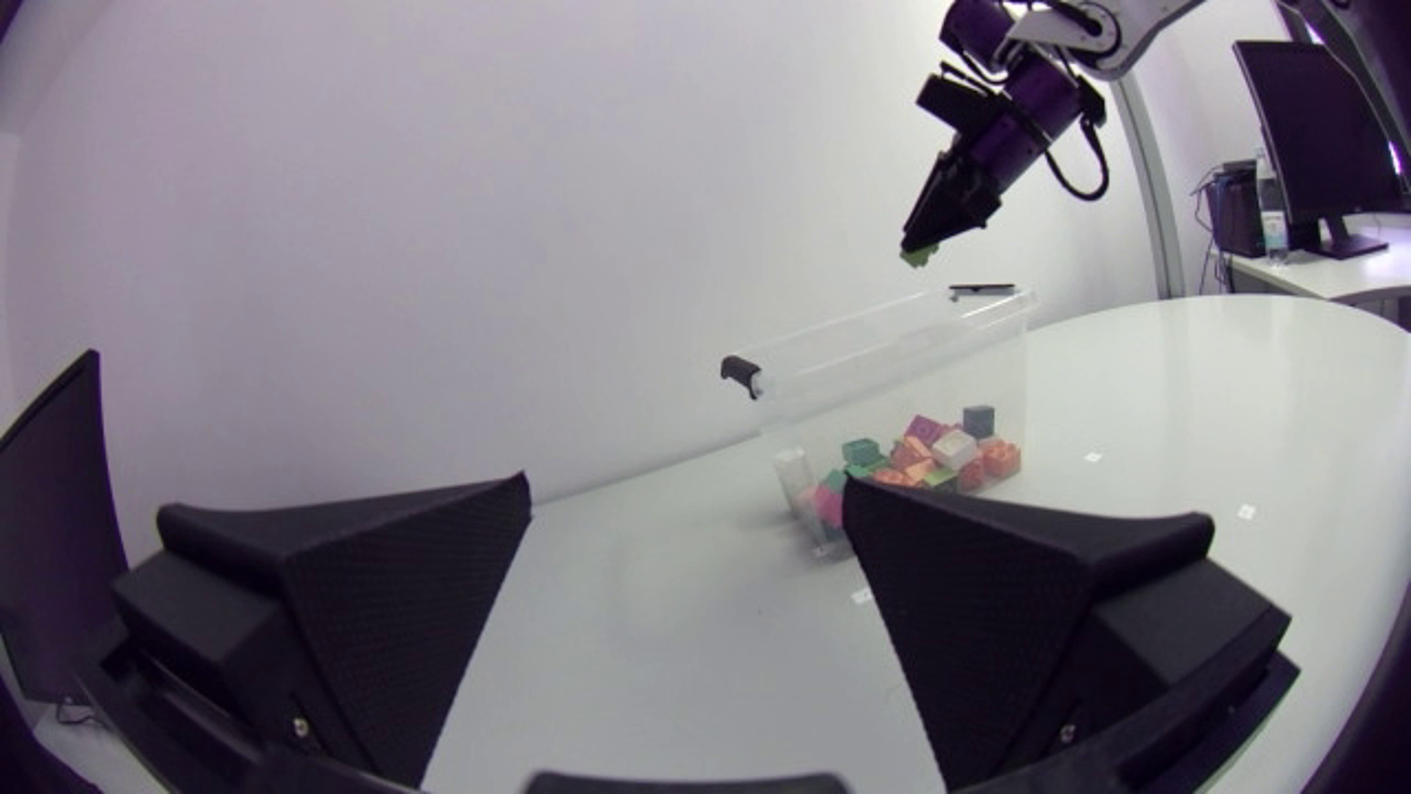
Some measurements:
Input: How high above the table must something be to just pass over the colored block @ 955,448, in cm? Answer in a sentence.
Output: It reaches 7.4 cm.
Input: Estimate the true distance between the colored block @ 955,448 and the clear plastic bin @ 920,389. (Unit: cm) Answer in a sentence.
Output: My estimate is 7.6 cm.
